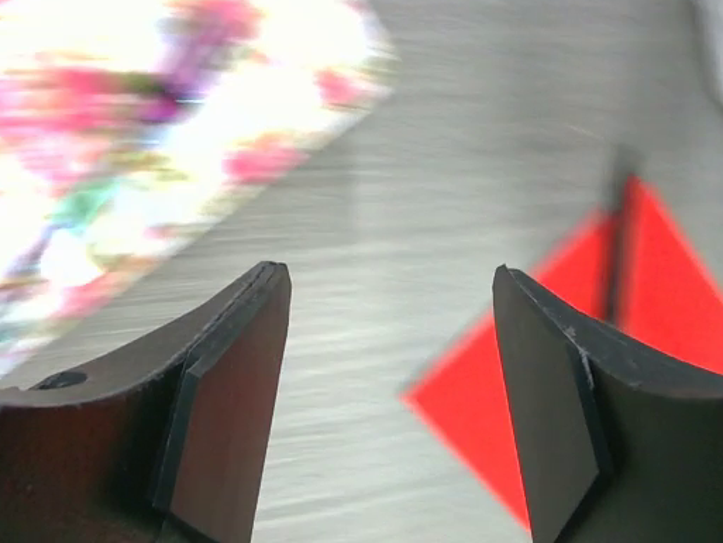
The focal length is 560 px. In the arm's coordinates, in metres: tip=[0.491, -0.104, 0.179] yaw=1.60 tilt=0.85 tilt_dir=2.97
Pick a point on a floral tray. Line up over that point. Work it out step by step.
Floral tray: pixel (162, 35)
Where the gripper would land: (328, 225)
Error right in the image ~ -0.083 m
Error up in the image ~ 0.096 m
Image right, in the arm's axes = (cos(yaw), sin(yaw)) = (cos(1.60), sin(1.60)) = (-0.029, 1.000)
Image up, in the arm's axes = (-sin(yaw), cos(yaw)) = (-1.000, -0.029)
Move = error right * image right + error up * image up = -0.083 * (-0.029, 1.000) + 0.096 * (-1.000, -0.029) = (-0.094, -0.086) m
New position = tip + move = (0.491, -0.104) + (-0.094, -0.086) = (0.397, -0.190) m
Distance to move = sqrt((-0.094)**2 + (-0.086)**2) = 0.127 m
Lined up to begin with (within 0.02 m)? 0.127 >= 0.02, so no
